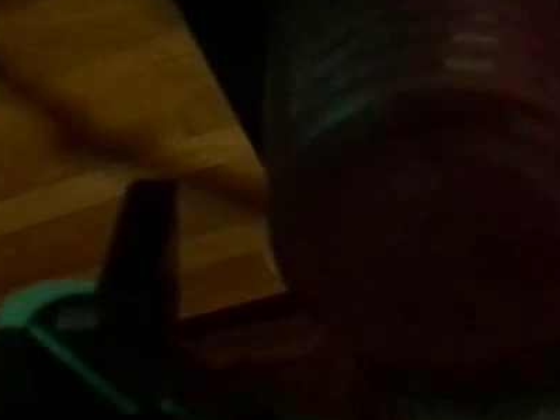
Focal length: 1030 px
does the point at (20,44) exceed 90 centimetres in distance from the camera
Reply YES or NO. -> YES
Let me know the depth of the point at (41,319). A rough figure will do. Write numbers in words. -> twelve centimetres
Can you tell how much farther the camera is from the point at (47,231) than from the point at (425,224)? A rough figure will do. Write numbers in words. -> one hundred thirty-six centimetres
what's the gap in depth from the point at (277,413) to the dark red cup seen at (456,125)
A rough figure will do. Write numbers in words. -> five centimetres
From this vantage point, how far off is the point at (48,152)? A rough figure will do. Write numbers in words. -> one hundred forty-three centimetres
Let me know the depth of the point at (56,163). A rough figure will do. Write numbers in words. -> one hundred forty-four centimetres
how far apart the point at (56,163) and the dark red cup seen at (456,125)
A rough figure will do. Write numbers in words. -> one hundred thirty-four centimetres
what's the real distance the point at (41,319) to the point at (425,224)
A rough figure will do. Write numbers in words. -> six centimetres
